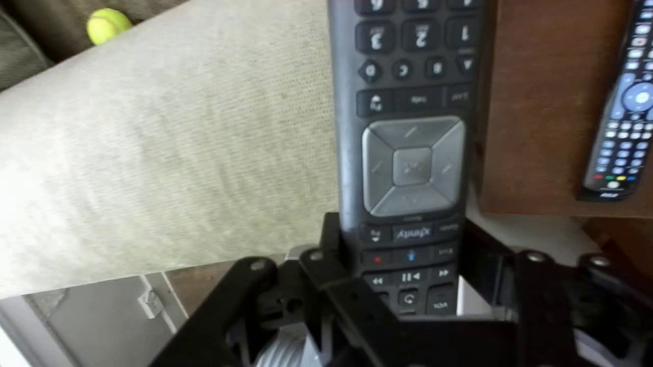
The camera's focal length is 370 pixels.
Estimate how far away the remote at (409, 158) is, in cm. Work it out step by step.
Physical size ≈ 4.7 cm
Edge pixels: (338, 158), (468, 158)
Size in the image = 468 − 338 = 130 px
Distance from the camera = focal length × physical size / size in the image = 370 × 4.7 / 130 = 13.4 cm
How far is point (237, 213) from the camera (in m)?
0.352
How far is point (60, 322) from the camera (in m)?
1.128
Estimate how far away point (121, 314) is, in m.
1.329
